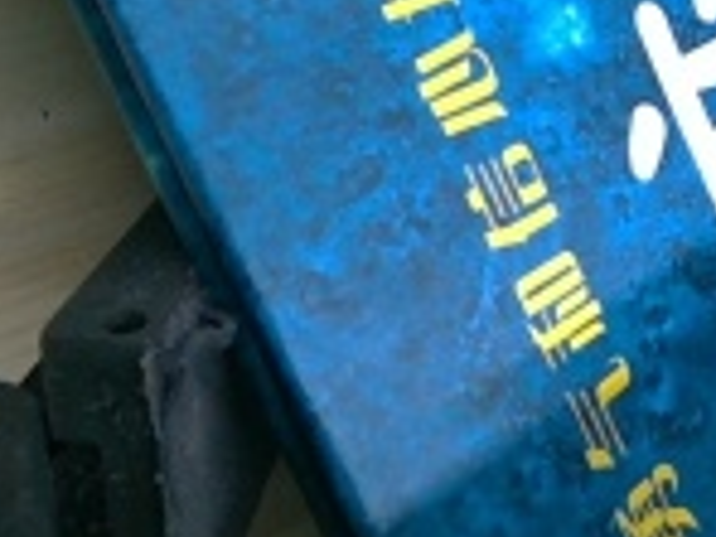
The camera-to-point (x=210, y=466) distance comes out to 3 inches.
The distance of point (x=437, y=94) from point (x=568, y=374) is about 1 inch.
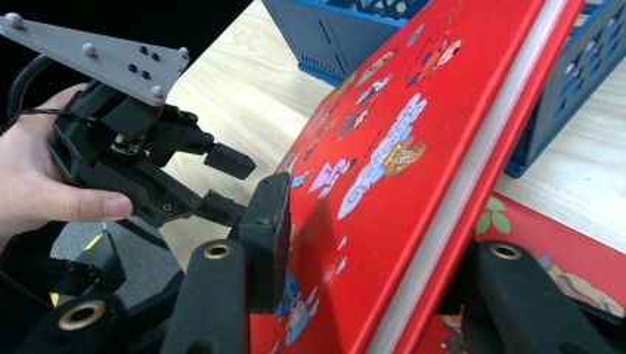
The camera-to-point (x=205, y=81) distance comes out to 17 inches.
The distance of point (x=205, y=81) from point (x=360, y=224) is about 17 inches.
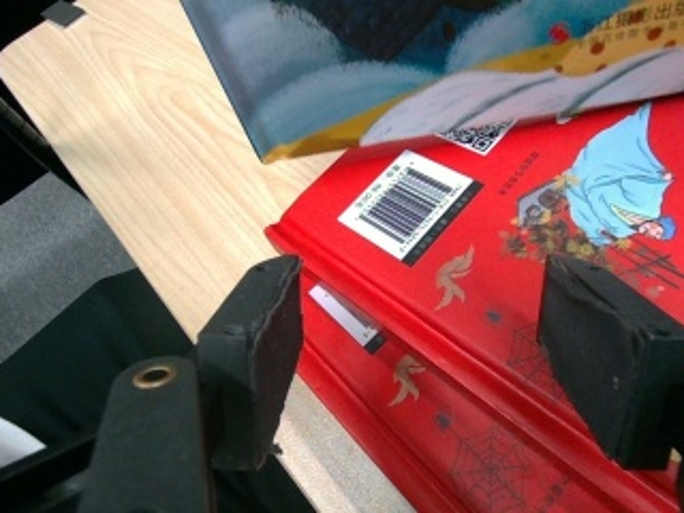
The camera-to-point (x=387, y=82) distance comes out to 5 inches.
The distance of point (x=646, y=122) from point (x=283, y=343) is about 5 inches.
